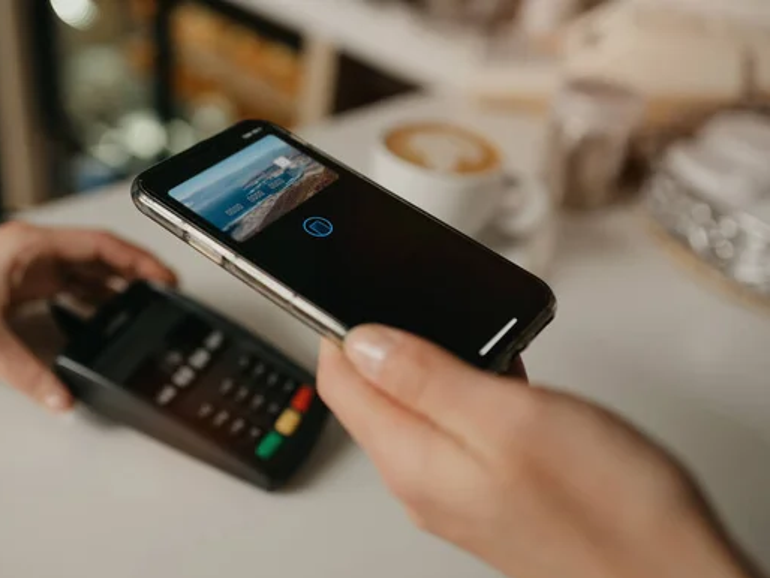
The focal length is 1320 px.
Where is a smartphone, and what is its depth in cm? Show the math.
Pixel: (342, 246)
Edge pixels: (156, 165), (540, 330)
Span in the image = √((540 − 156)² + (330 − 165)²) = 418 px
True span ≈ 15.4 cm
Depth = focal length × true span ÷ span in the image = 1320 × 15.4 ÷ 418 = 48.6 cm
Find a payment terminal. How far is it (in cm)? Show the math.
Pixel: (193, 384)
Edge pixels: (56, 315), (316, 440)
Span in the image = √((316 − 56)² + (440 − 315)²) = 288 px
True span ≈ 12.0 cm
Depth = focal length × true span ÷ span in the image = 1320 × 12.0 ÷ 288 = 55.0 cm
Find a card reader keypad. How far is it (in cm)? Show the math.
Pixel: (225, 390)
Edge pixels: (152, 357), (300, 424)
Span in the image = √((300 − 152)² + (424 − 357)²) = 162 px
True span ≈ 6.8 cm
Depth = focal length × true span ÷ span in the image = 1320 × 6.8 ÷ 162 = 55.4 cm
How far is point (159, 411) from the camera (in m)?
0.53
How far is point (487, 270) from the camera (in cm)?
48.9
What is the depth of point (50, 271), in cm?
58.3
